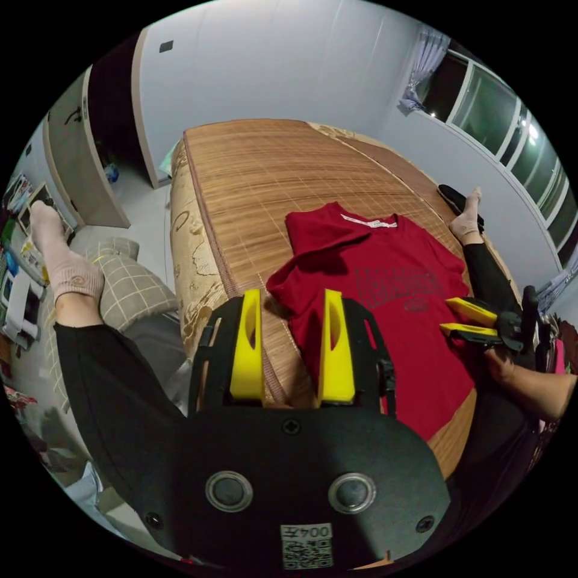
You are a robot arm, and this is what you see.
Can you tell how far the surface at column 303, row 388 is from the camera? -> 18.2 cm
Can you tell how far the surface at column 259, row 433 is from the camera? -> 4.3 cm
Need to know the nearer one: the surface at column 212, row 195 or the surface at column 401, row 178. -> the surface at column 212, row 195
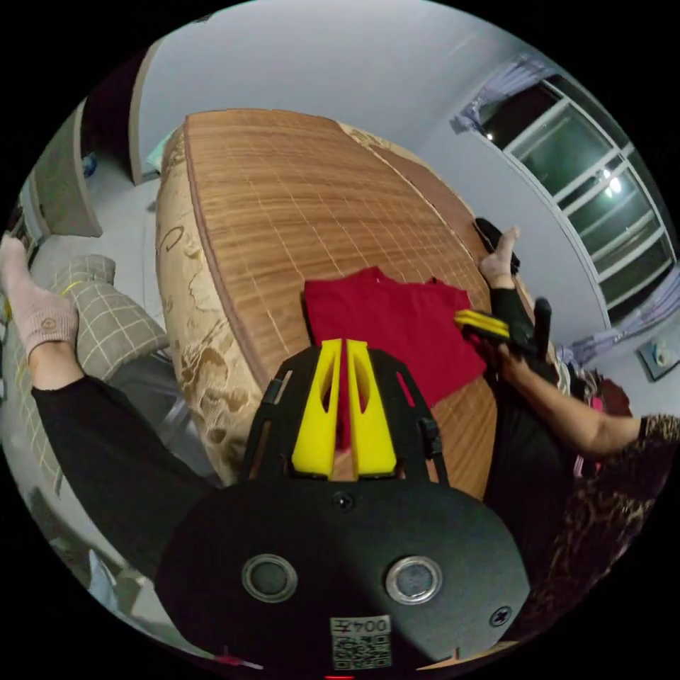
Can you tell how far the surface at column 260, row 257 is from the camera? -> 26.5 cm
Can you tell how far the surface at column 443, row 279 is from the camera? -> 47.8 cm
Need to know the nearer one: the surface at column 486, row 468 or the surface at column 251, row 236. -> the surface at column 251, row 236
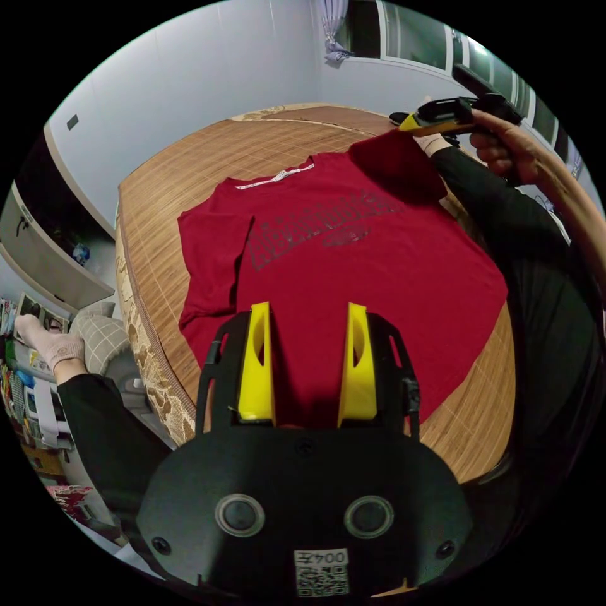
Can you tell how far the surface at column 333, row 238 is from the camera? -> 23.2 cm
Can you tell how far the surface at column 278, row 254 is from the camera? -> 22.3 cm
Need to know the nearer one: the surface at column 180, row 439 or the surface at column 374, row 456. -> the surface at column 374, row 456
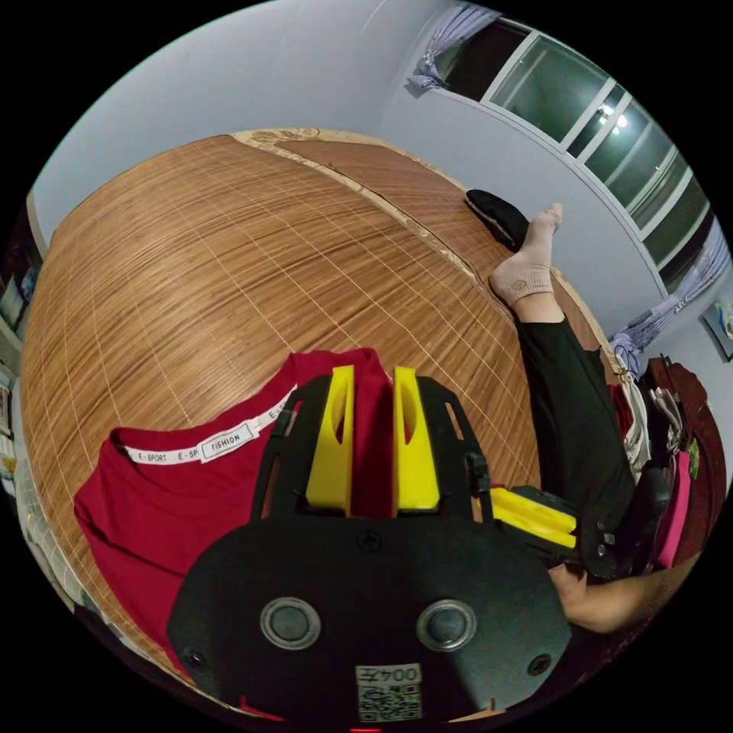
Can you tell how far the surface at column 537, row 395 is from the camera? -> 29.9 cm
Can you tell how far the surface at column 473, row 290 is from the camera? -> 36.1 cm
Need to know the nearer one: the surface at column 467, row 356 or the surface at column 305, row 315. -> the surface at column 305, row 315
